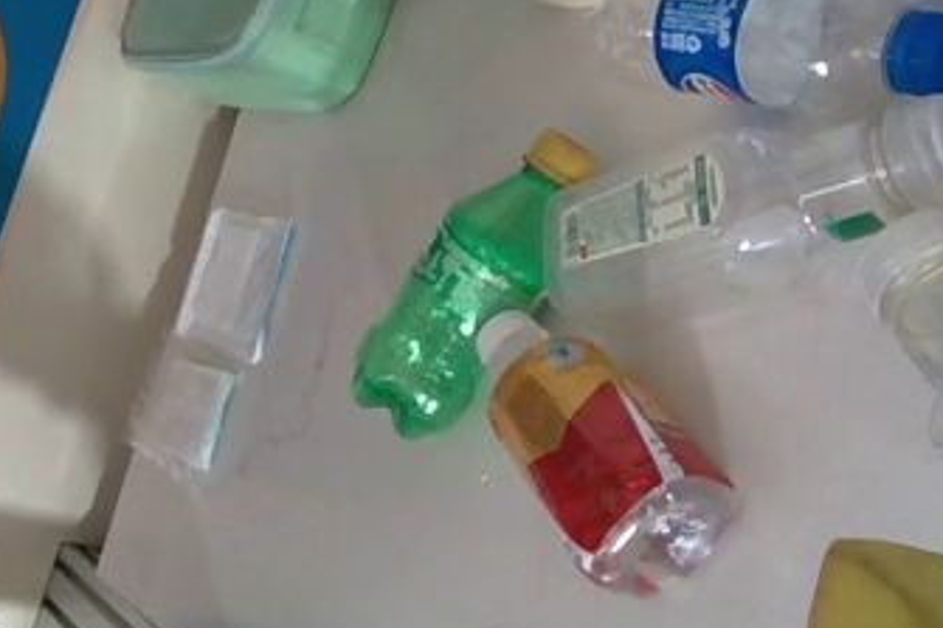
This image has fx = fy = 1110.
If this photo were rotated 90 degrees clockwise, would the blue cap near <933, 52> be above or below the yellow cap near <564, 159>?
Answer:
below
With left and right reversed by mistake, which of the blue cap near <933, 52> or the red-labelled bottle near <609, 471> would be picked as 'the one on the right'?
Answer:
the red-labelled bottle
